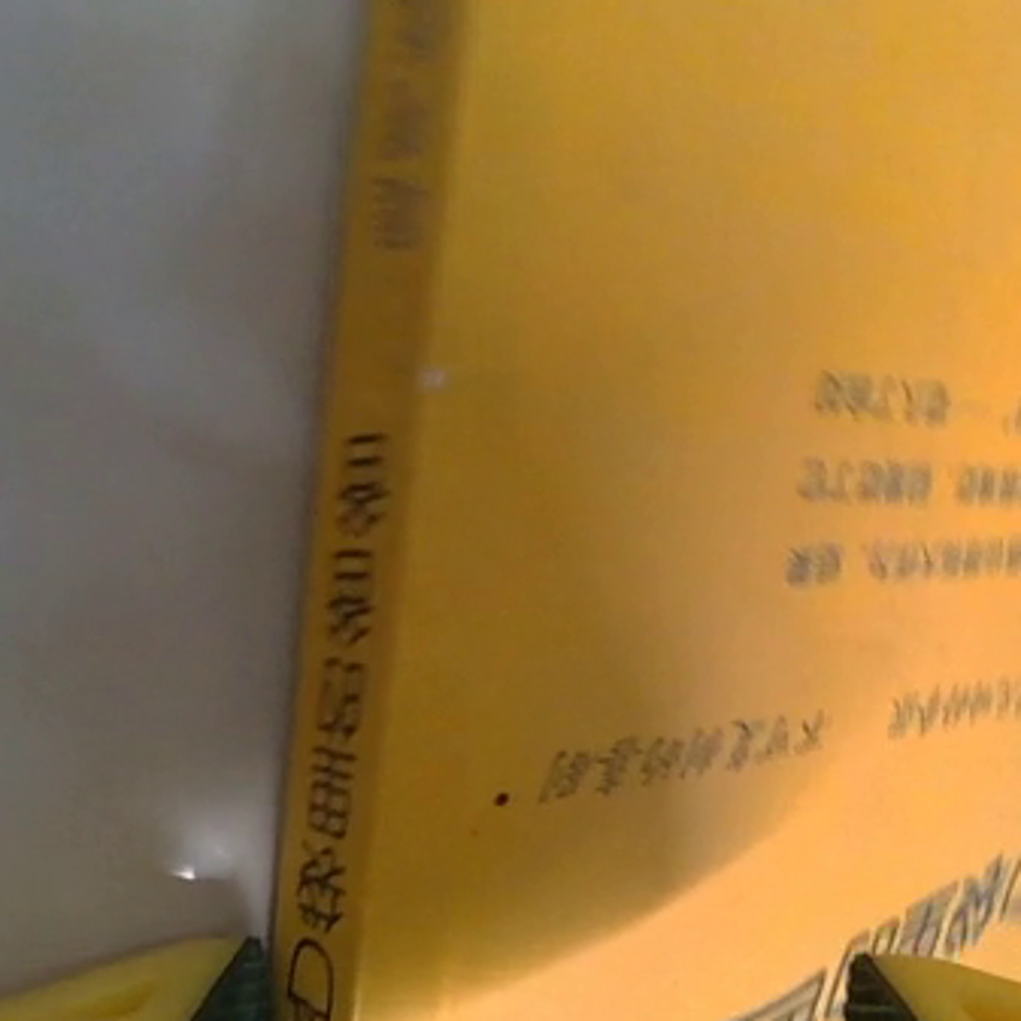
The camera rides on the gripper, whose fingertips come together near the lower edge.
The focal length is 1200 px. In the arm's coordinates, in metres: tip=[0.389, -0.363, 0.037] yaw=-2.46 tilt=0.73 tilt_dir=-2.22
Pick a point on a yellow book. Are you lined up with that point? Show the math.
Yellow book: at (819, 443)
Spot straight below the gripper: (525, 981)
Offset right in the picture ≈ 0.030 m
Offset up in the picture ≈ 0.041 m
Picture right, in the arm's axes = (cos(yaw), sin(yaw)) = (cos(-2.46), sin(-2.46)) = (-0.777, -0.630)
Picture up, in the arm's axes = (-sin(yaw), cos(yaw)) = (0.630, -0.777)
Move = offset right * picture right + offset up * picture up = 0.030 * (-0.777, -0.630) + 0.041 * (0.630, -0.777) = (0.003, -0.051) m
New position = tip + move = (0.389, -0.363) + (0.003, -0.051) = (0.392, -0.414) m
Length of the move = sqrt(0.003^2 + (-0.051)^2) = 0.051 m
Lined up (within 0.02 m)? 0.051 >= 0.02, so no
